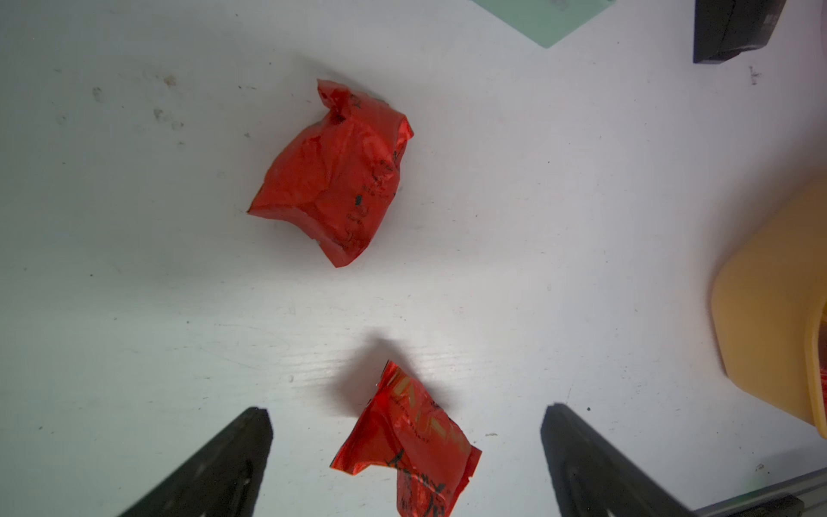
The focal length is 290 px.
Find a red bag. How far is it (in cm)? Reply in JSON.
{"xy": [331, 180], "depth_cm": 12.7}
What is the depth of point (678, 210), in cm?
23.8
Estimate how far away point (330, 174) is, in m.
0.12
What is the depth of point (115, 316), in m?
0.14
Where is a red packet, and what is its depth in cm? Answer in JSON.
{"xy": [406, 435], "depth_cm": 14.3}
